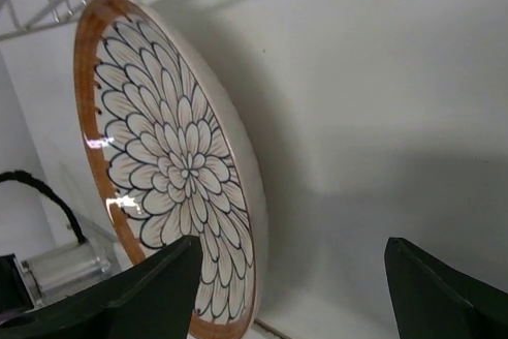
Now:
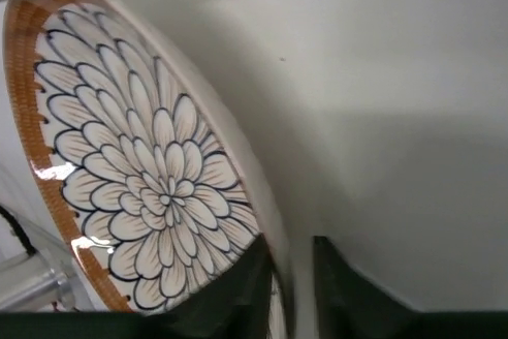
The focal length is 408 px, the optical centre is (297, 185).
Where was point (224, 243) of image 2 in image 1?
[226, 205]
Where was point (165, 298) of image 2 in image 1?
hidden
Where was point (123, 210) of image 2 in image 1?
[154, 188]
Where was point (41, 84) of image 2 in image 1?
[98, 82]
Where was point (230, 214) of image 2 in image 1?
[230, 178]
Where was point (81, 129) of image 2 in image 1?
[125, 120]
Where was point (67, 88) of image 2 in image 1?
[117, 85]
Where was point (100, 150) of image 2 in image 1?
[139, 137]
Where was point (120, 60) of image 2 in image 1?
[155, 60]
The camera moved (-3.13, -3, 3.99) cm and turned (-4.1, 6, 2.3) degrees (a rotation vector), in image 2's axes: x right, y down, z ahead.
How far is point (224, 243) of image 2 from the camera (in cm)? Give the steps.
In image 1: (226, 205)
Lens distortion: small
With the camera's turn undone = (226, 205) rotated by (4.1, -6, -2.3) degrees = (181, 180)
Shift in y = 180 - 243 = -63 px
Pixels from centre = 180 - 185 = -5 px
Depth = (focal length * move down - pixels from centre * move ahead) / shift = (408 * (-3) - (-5) * 3.99) / (-63) = (-1224 - (-19.95)) / (-63) = -1204.05 / (-63) = 19.1 cm
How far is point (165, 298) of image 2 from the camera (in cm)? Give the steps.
In image 1: hidden, so can't triangulate
Depth by eye ≈ 23.5 cm
